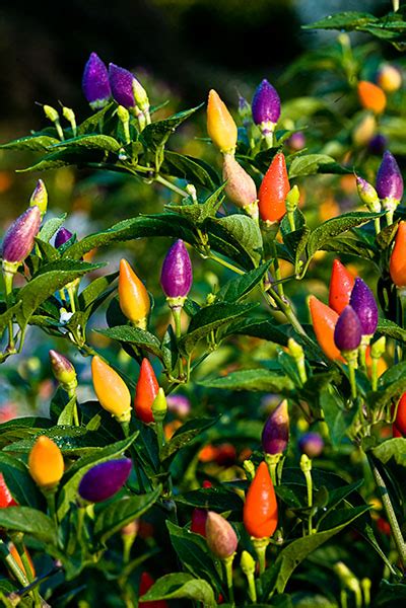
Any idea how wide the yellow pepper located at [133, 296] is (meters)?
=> About 0.011 meters
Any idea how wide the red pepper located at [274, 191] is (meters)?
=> About 0.010 meters
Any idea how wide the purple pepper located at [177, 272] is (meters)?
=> About 0.011 meters
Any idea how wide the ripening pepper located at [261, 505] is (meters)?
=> About 0.012 meters
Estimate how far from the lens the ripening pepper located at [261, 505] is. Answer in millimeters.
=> About 494 millimeters
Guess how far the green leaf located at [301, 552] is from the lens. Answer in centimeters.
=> About 49.1 centimeters
